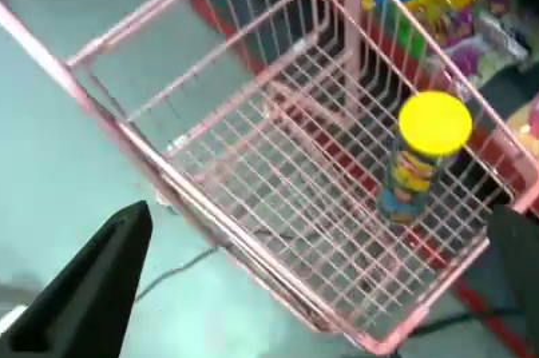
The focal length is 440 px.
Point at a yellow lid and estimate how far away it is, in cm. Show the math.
Location: (434, 118)
Endpoints: (399, 124), (471, 124)
Span in pixels = 471 - 399 = 72 px
True span: about 6.8 cm
Depth = focal length * true span / span in pixels = 440 * 6.8 / 72 = 41.6 cm
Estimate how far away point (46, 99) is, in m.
1.28
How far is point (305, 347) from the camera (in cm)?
116.1
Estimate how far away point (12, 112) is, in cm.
128.4
